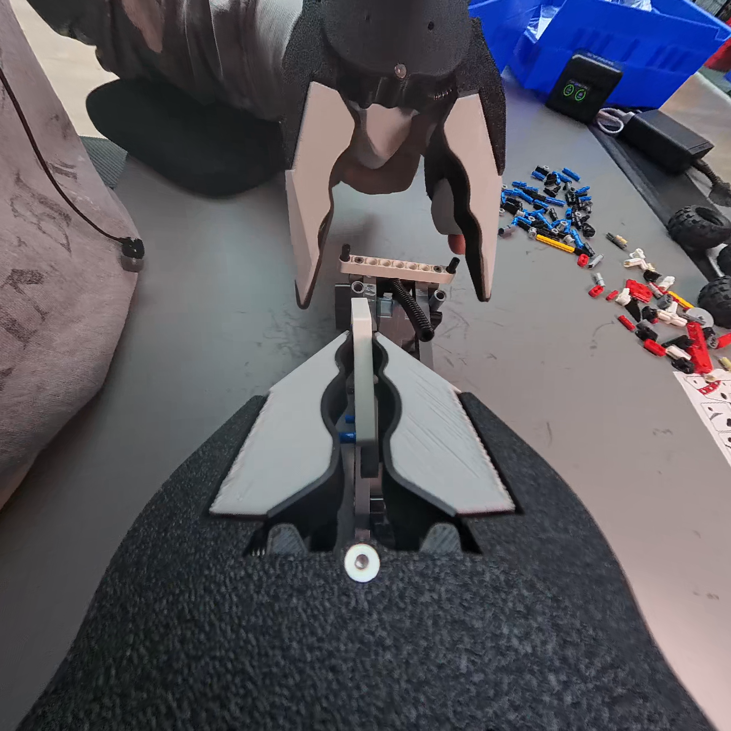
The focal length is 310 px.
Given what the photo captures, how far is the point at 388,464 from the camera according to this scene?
74mm

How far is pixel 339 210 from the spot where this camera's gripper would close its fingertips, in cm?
19.0

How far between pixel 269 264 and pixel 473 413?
8.37 inches

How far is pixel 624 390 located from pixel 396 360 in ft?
0.770

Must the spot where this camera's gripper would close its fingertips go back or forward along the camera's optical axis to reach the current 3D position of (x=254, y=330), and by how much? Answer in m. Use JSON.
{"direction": "forward", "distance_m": 0.064}

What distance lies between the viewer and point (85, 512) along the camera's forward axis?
154mm

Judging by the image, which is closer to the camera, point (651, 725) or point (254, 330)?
point (651, 725)

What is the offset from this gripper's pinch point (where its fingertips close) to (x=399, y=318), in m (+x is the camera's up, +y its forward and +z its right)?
(0.012, 0.024, 0.020)

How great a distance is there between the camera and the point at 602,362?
0.253 meters

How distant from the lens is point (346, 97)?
0.159 metres

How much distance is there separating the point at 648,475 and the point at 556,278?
0.586 ft

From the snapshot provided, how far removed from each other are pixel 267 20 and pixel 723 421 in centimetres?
44.4

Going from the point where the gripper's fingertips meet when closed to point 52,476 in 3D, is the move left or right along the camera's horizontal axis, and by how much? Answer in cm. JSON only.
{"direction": "left", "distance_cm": 16.2}

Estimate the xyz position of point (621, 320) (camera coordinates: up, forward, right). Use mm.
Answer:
(41, 276, 231)

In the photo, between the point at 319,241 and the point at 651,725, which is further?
the point at 319,241

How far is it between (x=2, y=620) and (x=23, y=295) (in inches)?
5.72

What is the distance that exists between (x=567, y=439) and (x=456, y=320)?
117 millimetres

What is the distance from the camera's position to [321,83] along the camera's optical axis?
5.71 inches

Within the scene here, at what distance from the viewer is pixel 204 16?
21.9 cm

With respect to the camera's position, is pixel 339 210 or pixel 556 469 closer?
pixel 556 469

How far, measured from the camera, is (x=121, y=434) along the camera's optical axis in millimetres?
173

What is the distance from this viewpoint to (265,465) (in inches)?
2.87

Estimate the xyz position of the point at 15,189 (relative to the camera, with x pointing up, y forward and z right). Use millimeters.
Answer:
(86, 151, -172)

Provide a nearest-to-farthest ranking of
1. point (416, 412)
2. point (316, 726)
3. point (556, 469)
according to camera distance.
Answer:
point (316, 726) → point (416, 412) → point (556, 469)

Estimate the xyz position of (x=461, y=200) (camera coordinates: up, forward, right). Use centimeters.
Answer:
(9.3, 17.2, 5.4)

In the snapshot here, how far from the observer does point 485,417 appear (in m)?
0.087

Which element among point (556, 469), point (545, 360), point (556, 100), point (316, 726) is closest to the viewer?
point (316, 726)
